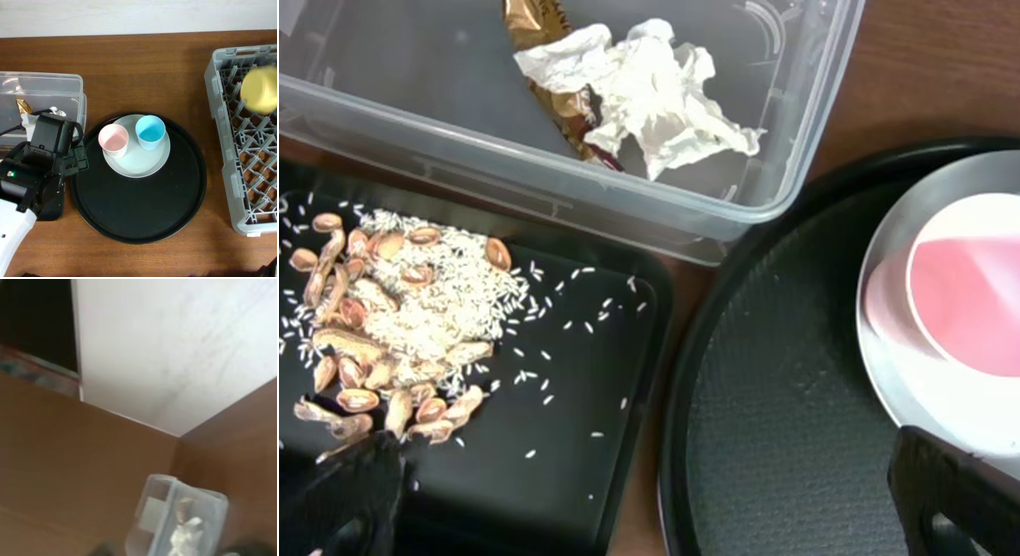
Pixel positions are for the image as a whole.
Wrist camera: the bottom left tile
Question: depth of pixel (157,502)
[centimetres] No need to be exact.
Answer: I'd estimate 89cm.

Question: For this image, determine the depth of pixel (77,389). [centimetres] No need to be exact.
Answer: Estimated at 123cm.

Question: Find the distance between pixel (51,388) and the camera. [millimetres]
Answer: I'd say 1224mm.

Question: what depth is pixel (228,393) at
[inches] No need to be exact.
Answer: 29in or so.

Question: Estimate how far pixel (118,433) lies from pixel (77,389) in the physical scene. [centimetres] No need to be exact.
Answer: They're about 20cm apart.

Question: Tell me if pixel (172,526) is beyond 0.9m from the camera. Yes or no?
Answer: no

